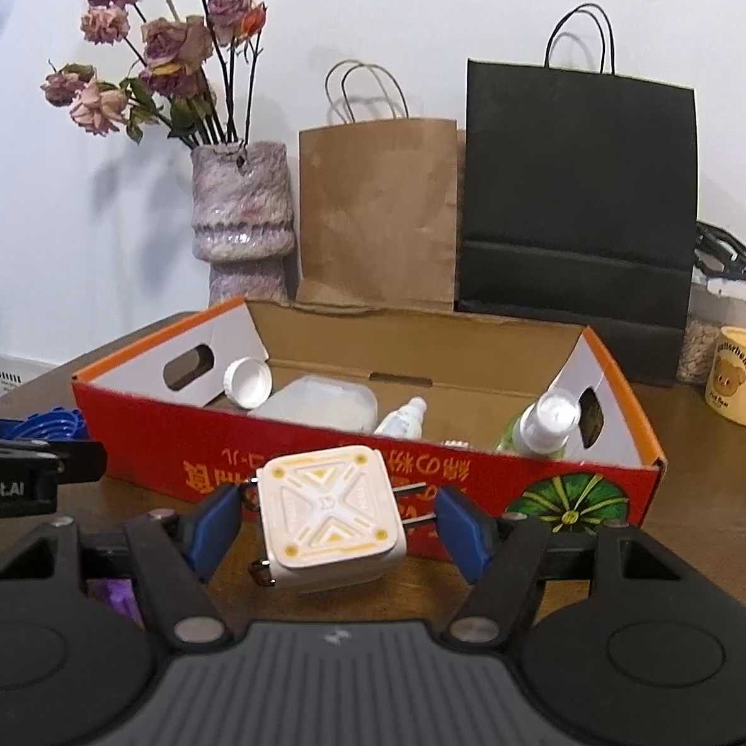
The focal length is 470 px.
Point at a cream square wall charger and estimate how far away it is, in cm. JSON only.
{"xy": [332, 528], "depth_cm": 12.7}
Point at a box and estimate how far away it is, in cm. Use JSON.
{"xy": [150, 400], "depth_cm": 24.0}
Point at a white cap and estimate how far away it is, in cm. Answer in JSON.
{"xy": [248, 377], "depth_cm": 38.2}
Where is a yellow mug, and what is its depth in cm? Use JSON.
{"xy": [738, 380], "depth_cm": 33.0}
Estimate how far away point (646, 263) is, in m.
0.394
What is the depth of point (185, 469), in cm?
25.3
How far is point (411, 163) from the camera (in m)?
0.494
